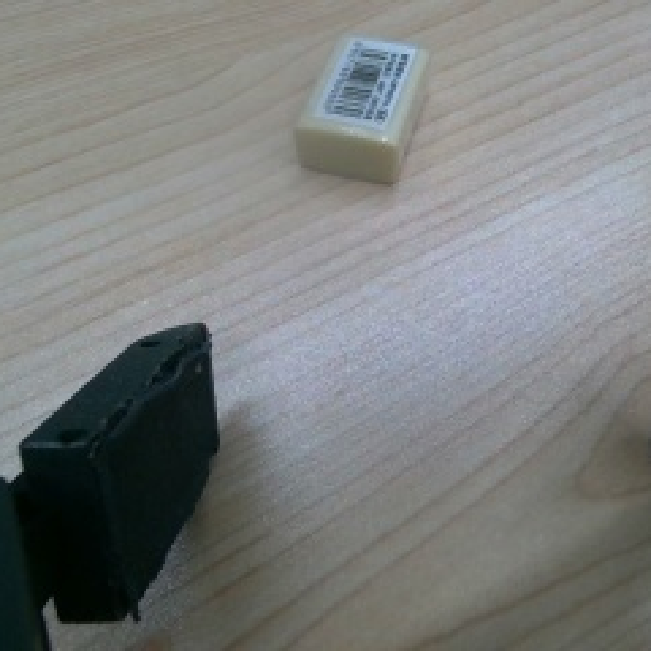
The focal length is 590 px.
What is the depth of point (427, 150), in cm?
13.8
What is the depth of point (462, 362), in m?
0.11
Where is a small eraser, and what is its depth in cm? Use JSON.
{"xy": [367, 101], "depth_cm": 12.6}
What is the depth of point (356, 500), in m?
0.10
